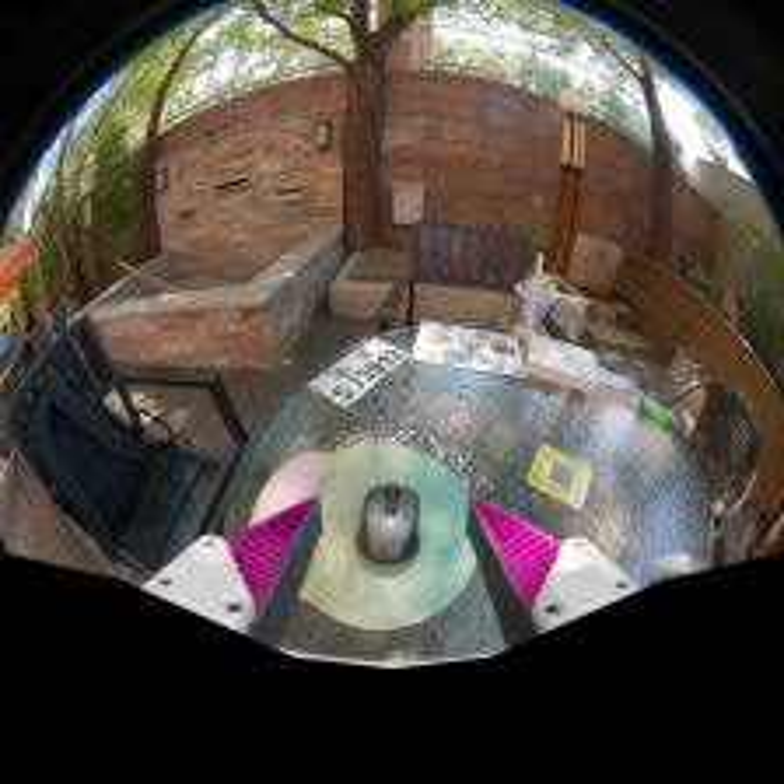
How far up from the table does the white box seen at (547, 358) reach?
Its top is 3.1 centimetres up.
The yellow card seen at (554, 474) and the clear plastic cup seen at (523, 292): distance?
Roughly 38.3 centimetres in a straight line.
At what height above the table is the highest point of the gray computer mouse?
Its top is 4.2 centimetres up.
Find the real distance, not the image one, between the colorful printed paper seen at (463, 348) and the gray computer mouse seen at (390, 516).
~39.5 centimetres
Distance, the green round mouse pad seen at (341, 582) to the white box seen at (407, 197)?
Around 317.7 centimetres.
